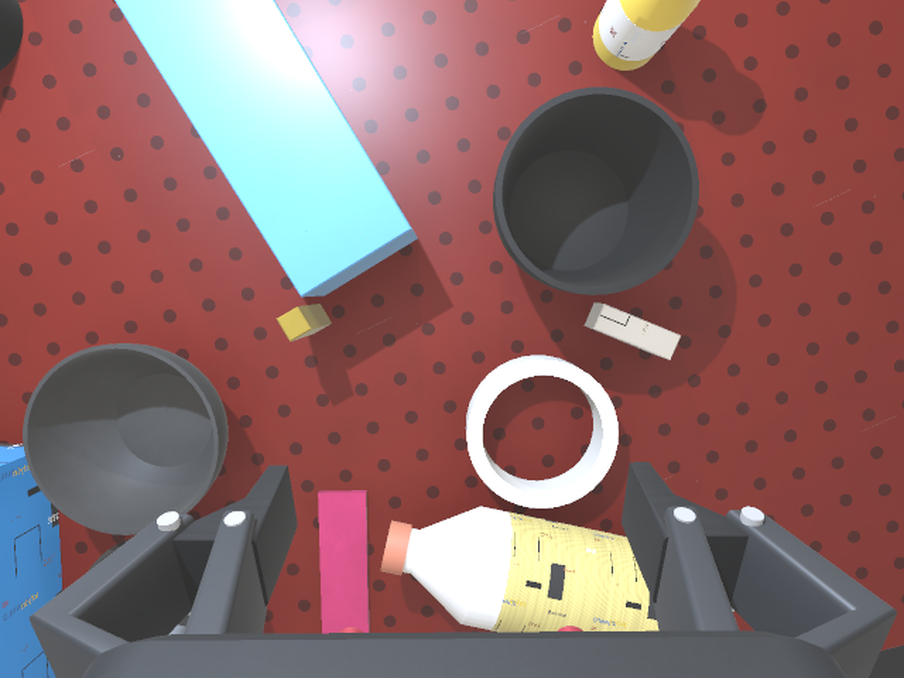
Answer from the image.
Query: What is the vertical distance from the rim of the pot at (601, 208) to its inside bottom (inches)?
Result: 2.7 in
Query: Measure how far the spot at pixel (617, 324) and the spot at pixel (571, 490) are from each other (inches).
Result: 4.3 in
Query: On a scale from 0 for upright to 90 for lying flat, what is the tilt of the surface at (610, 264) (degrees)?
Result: 17 deg
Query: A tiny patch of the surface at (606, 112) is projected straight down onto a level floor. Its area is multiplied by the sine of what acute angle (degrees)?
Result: 4 deg
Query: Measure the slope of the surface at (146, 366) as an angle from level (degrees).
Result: 49 deg
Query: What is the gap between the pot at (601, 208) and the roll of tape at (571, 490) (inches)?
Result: 1.8 in
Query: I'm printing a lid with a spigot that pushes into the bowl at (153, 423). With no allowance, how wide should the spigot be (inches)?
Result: 4.2 in
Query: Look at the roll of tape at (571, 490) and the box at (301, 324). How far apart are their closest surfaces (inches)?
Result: 4.1 in
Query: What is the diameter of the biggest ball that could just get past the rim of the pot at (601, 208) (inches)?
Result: 3.8 in
